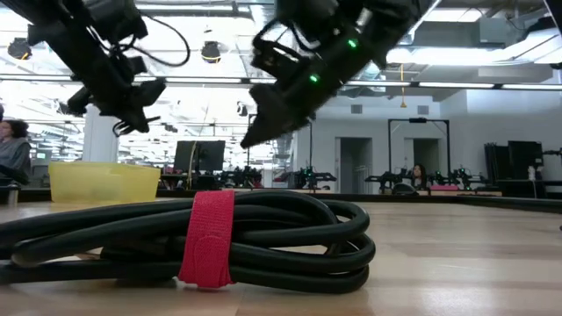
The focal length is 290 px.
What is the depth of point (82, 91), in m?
0.509
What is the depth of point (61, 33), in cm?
39.7
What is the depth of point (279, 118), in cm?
29.8
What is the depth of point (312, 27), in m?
0.341
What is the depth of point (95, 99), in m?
0.474
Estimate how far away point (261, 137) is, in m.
0.373
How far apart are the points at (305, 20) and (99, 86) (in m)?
0.338
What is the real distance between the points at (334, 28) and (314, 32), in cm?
2.9
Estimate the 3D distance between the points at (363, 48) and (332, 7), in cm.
6.1
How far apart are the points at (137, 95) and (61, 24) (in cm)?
13.0
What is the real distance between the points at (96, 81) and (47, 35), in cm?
7.9
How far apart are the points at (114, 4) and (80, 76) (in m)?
0.121
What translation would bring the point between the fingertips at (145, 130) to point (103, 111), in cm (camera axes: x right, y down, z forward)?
-5.0, -2.8, -5.1
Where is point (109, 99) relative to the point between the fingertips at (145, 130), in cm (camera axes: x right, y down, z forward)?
-1.5, -4.1, -9.1
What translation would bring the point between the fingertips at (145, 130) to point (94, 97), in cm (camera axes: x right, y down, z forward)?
-4.4, -4.5, -8.5
